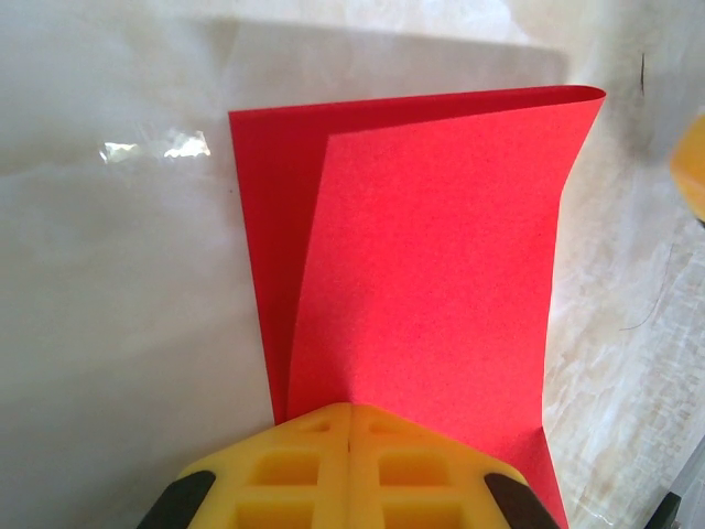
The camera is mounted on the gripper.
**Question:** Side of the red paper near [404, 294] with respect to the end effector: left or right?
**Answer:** right

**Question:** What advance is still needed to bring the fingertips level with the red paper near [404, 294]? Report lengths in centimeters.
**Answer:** 1.0cm

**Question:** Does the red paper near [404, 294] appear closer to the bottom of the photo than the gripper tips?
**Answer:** no

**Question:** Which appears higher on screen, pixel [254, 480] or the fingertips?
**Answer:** the fingertips

